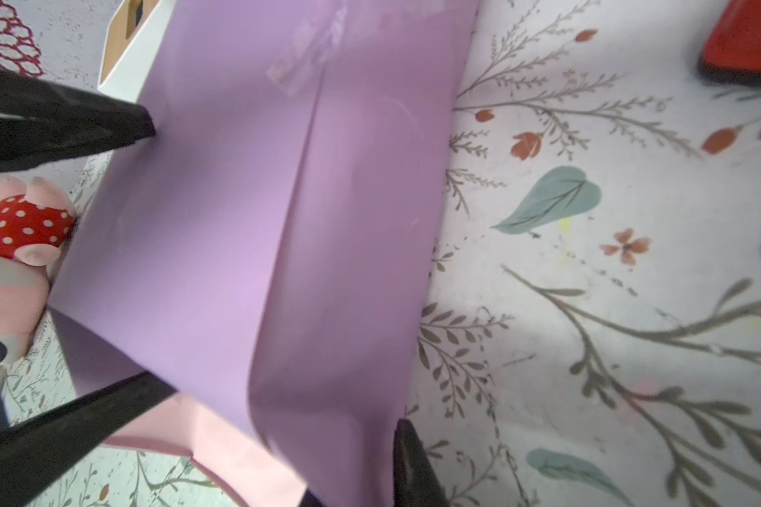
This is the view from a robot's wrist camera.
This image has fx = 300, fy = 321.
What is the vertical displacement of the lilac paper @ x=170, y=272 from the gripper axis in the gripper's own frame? Up: 5.2 centimeters.
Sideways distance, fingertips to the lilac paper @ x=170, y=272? Left: 5.2 centimeters.
